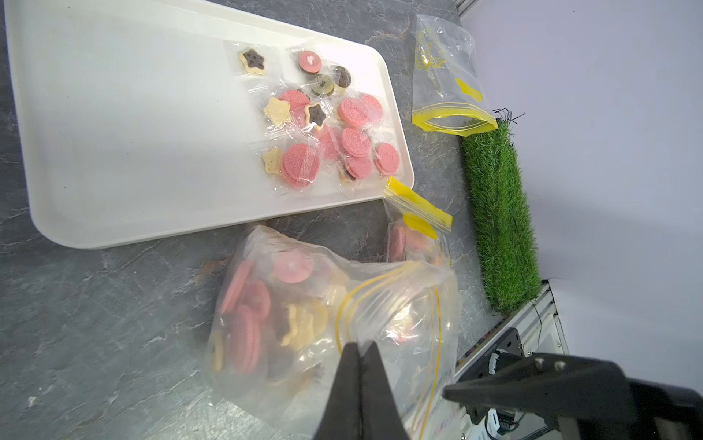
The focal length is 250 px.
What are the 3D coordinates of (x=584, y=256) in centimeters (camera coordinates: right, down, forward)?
(53.1, 8.5, 57.0)

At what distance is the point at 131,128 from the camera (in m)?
0.222

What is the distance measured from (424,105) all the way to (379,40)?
0.134m

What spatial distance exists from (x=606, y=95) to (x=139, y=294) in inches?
31.59

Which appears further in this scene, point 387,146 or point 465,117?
point 465,117

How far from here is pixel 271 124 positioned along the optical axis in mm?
294

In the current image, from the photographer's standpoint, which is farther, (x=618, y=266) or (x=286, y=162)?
(x=618, y=266)

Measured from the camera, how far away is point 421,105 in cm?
45.3

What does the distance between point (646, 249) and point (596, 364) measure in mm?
574

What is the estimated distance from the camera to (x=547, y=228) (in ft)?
2.010

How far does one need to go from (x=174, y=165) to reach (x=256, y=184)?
0.074 m

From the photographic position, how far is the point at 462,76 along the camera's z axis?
458 millimetres

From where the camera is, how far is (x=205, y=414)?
21.9cm

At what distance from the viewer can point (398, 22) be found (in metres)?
0.482

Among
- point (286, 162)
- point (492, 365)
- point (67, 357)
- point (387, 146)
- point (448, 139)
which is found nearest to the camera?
point (67, 357)

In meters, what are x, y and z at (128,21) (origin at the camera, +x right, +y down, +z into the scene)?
(-0.214, -0.174, 0.234)

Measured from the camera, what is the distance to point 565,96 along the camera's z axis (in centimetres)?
54.2

